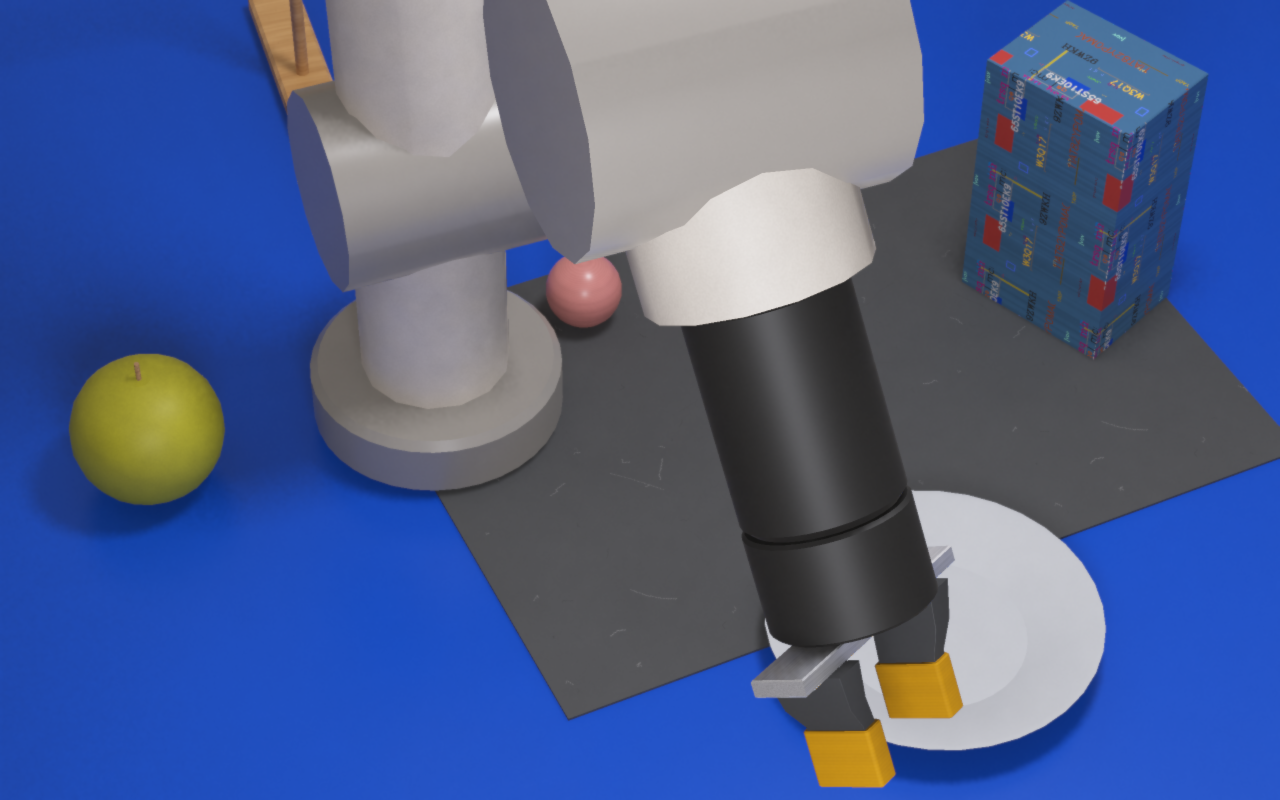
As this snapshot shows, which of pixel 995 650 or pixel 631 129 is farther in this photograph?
pixel 995 650

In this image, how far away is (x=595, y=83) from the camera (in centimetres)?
82.3

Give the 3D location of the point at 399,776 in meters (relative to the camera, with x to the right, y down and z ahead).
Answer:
(-0.110, 0.171, 1.323)

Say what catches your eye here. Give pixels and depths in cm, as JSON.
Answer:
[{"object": "box", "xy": [1081, 176], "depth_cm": 144.5}]

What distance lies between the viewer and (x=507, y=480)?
1451 mm

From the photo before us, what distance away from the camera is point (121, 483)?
1.403m

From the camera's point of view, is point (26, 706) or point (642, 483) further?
point (642, 483)

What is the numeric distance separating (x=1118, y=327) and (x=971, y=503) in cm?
15.9

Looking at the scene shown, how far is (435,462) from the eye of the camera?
1426 mm

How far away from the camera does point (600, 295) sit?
1503 millimetres

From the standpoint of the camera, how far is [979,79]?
1.679 m

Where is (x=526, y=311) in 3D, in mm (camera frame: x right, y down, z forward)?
(-58, -45, 1487)

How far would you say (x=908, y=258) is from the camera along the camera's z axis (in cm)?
156.8

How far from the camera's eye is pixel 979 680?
1357mm

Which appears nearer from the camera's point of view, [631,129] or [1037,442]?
[631,129]

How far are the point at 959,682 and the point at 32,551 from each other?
1.489 feet

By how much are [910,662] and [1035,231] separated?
0.578m

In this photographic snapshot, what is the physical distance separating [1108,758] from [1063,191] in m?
0.298
